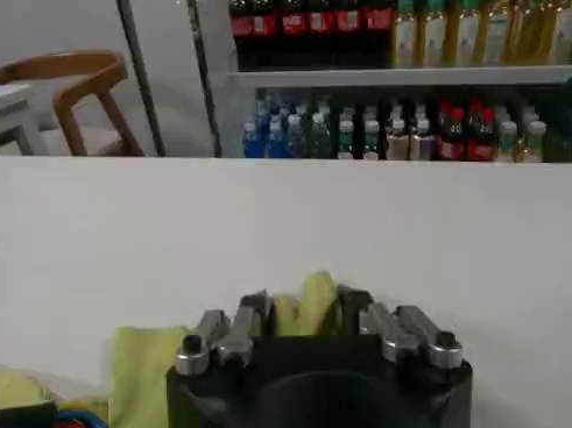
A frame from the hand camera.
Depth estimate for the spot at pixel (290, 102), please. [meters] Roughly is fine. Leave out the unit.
1.29
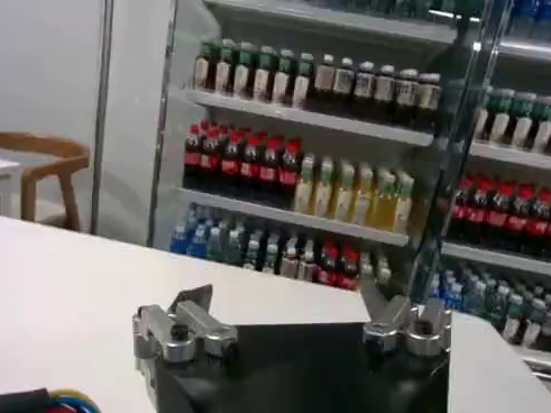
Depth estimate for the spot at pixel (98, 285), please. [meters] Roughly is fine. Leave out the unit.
0.51
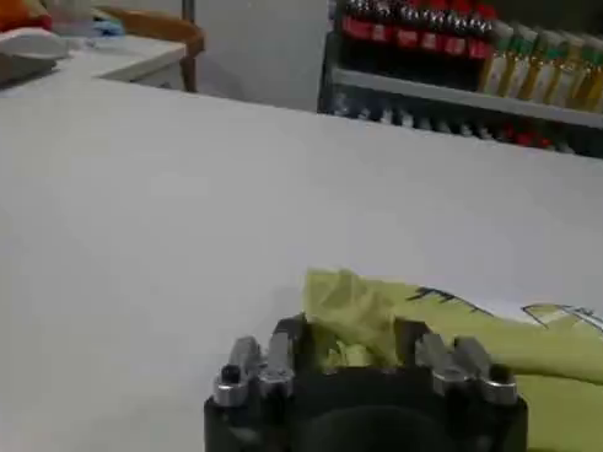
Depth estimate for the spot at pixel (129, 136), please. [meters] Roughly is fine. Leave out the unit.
0.44
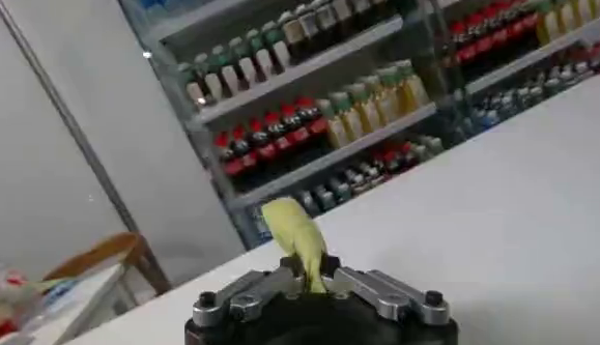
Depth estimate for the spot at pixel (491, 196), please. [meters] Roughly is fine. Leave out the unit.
0.45
